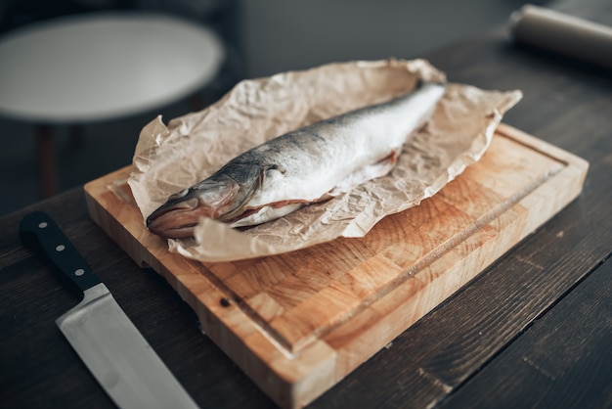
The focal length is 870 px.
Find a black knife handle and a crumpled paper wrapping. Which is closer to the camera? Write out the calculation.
Black knife handle: at (57, 249), depth ≈ 88.4 cm
Crumpled paper wrapping: at (298, 110), depth ≈ 108.2 cm
Depths: 88.4 < 108.2
Answer: black knife handle
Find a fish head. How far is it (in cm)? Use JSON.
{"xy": [198, 206], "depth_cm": 85.4}
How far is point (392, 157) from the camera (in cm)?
99.4
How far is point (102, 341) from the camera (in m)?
0.804
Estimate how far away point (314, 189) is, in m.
0.924
